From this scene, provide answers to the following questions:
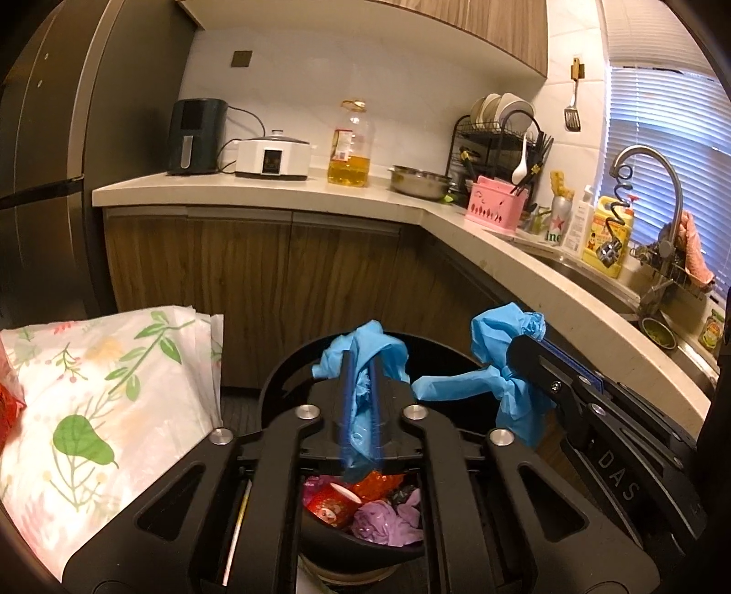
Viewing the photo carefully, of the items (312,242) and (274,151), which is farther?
(274,151)

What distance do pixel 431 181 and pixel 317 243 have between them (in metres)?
0.57

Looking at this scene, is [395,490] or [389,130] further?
[389,130]

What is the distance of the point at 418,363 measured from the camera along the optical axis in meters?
0.30

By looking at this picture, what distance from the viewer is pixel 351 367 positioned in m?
0.11

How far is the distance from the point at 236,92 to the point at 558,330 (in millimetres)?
1351

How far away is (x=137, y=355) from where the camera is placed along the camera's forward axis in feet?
0.89

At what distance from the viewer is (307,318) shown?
0.82m

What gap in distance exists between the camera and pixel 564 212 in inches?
29.35

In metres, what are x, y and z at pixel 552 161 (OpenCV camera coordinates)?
(0.764, -0.524, 0.838)

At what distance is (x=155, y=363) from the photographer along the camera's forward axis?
0.27 metres

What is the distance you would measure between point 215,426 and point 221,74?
133.1cm

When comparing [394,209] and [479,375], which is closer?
[479,375]

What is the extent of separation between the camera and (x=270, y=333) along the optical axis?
823 mm

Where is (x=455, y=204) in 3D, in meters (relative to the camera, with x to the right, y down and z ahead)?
(0.423, -0.396, 1.180)

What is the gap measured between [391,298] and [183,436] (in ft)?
2.31

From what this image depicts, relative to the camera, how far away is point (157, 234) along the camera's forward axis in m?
0.61
